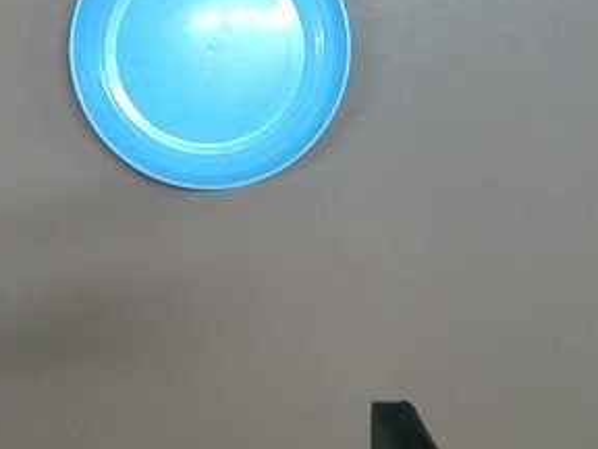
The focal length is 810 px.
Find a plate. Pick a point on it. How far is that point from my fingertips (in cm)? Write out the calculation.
Where the fingertips would meet: pixel (134, 416), depth ~ 16.4 cm
Plate: pixel (208, 48), depth ~ 58.1 cm
Forward = object depth - fingertip depth = 58.1 - 16.4 = 41.7 cm
Right of the fingertips ~ 2.6 cm
Down from the fingertips ~ -11.4 cm
Distance = sqrt(forward**2 + right**2 + down**2) = sqrt(41.7**2 + 2.6**2 + (-11.4)**2) = 43.3 cm
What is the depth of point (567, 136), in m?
0.580
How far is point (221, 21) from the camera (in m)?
0.579
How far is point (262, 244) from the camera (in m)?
0.595
